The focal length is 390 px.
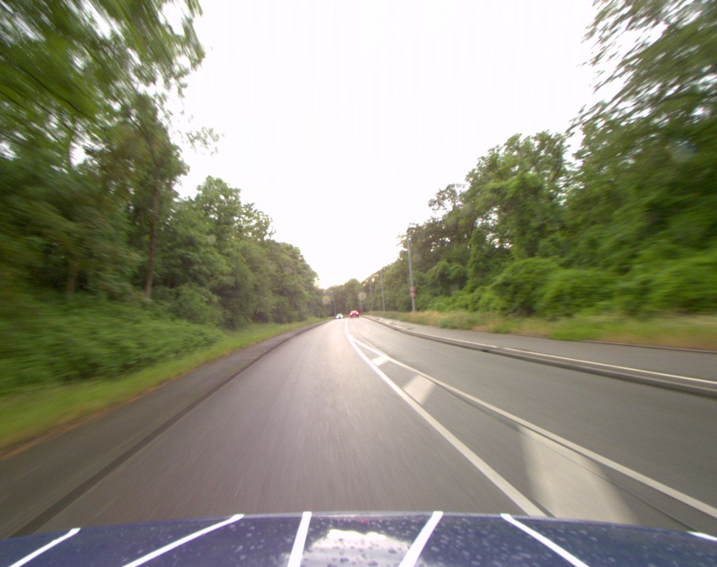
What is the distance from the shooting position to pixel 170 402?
6.76m

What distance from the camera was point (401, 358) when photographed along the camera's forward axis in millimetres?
13677

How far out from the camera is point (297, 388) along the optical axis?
8.44m

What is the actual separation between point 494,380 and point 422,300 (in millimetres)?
41538

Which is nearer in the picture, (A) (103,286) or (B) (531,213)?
(A) (103,286)

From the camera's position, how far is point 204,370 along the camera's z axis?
429 inches

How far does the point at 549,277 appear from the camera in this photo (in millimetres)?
19938

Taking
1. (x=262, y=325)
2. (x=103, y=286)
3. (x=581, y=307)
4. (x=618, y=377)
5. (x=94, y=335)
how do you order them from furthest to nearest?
(x=262, y=325), (x=581, y=307), (x=103, y=286), (x=94, y=335), (x=618, y=377)

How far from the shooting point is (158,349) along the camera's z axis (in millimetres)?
11337

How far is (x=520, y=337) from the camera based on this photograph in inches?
673

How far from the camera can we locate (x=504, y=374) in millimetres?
9947

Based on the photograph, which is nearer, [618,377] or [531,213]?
[618,377]

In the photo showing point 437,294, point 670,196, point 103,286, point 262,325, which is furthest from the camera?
point 437,294

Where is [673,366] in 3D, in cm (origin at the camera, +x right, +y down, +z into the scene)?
(662, 184, 917)

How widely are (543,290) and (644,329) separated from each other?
24.1 feet

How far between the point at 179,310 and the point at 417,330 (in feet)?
52.4

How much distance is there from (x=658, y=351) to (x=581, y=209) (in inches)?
736

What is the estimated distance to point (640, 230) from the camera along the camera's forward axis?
1834 centimetres

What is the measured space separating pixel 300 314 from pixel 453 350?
45.6m

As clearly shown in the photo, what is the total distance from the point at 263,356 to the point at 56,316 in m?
6.89

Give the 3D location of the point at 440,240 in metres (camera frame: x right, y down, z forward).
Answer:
(11.89, -6.28, 62.80)

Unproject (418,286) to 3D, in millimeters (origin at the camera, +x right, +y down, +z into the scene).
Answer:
(7372, 508, 53206)

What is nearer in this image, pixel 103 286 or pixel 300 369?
pixel 300 369
